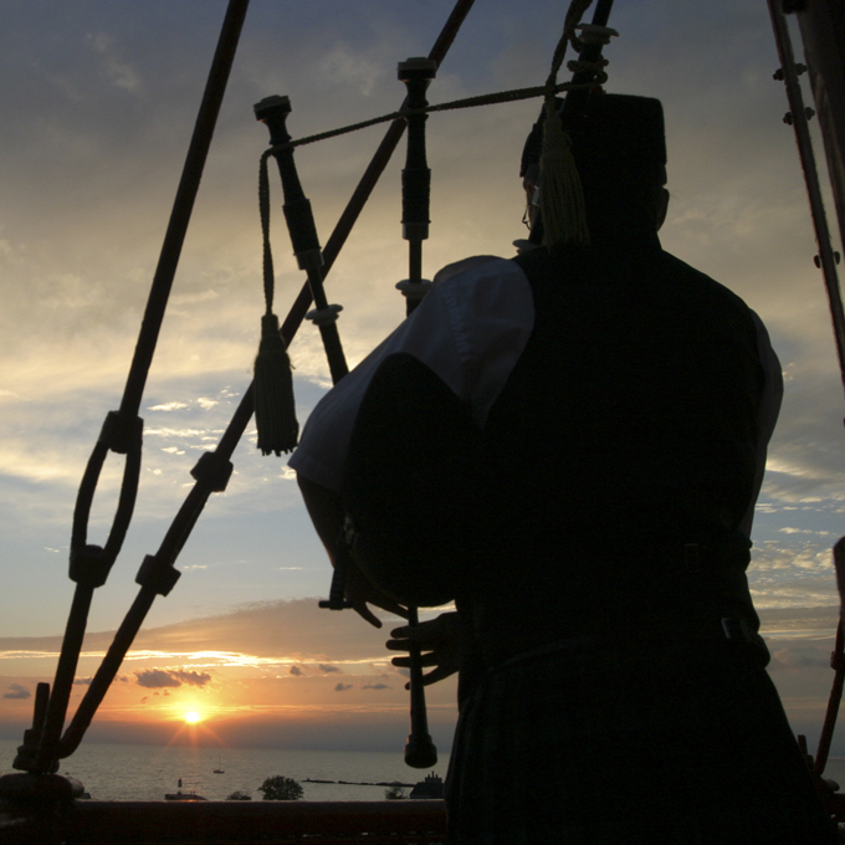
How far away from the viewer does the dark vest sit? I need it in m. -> 1.53 meters.
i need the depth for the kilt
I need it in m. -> 1.46 meters.
